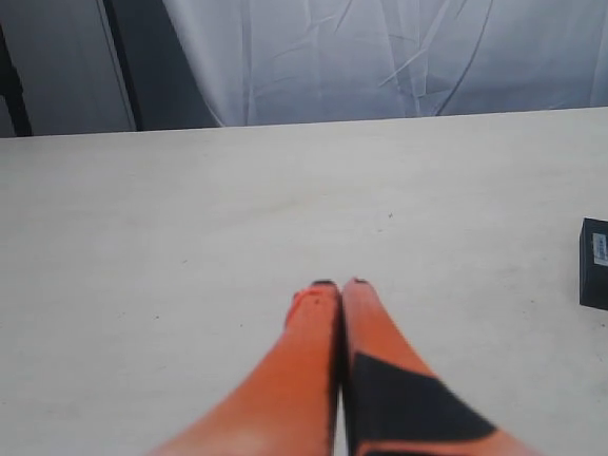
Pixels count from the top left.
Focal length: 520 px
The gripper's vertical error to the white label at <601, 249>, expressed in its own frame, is 12.0 cm down.
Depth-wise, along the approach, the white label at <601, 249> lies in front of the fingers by 25.8 cm.
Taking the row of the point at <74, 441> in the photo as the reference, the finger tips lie above it.
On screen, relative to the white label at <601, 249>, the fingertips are lower.
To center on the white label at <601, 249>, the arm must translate right.
